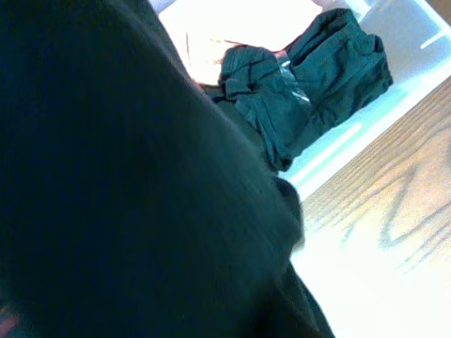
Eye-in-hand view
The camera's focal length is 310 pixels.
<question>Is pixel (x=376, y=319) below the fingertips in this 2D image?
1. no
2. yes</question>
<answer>2. yes</answer>
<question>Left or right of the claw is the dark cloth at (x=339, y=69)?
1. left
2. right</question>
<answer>2. right</answer>
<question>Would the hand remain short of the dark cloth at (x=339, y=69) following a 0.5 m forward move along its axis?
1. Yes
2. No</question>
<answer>2. No</answer>
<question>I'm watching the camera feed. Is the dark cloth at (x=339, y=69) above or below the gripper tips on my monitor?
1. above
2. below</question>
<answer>1. above</answer>
